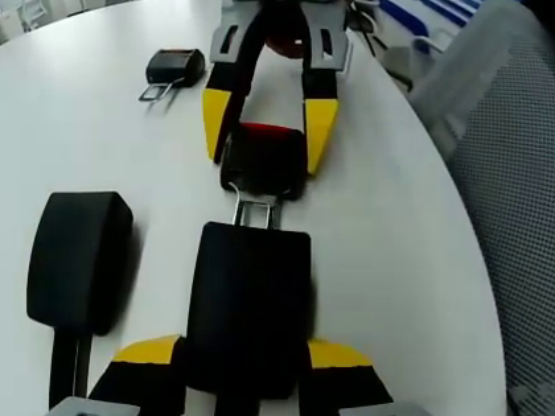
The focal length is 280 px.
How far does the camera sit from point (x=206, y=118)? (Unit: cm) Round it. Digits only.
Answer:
17
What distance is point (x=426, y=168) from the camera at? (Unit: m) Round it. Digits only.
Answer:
0.21
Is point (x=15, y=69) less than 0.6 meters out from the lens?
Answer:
yes
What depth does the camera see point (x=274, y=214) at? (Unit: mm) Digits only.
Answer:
162
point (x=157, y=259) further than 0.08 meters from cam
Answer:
yes
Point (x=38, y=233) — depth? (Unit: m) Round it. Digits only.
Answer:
0.10
